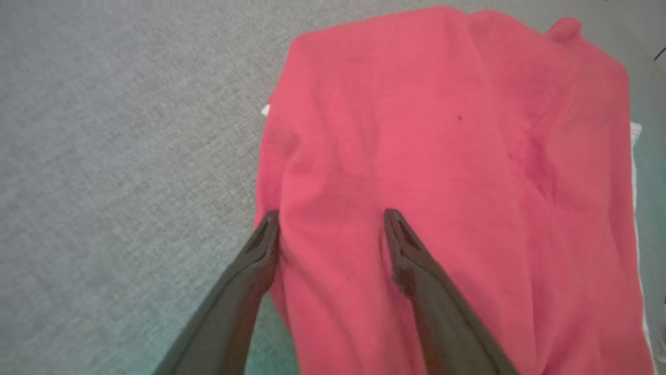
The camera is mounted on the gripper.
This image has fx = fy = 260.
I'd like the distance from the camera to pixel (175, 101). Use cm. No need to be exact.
approx. 11 cm

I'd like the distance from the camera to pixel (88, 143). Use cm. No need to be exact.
approx. 10 cm

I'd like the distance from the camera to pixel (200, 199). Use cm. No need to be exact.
approx. 10 cm

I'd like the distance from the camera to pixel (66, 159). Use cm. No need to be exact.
approx. 9 cm

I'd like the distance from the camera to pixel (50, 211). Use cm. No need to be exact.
approx. 9 cm

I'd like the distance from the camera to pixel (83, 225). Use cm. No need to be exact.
approx. 9 cm

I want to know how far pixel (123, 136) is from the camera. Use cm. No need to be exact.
approx. 10 cm

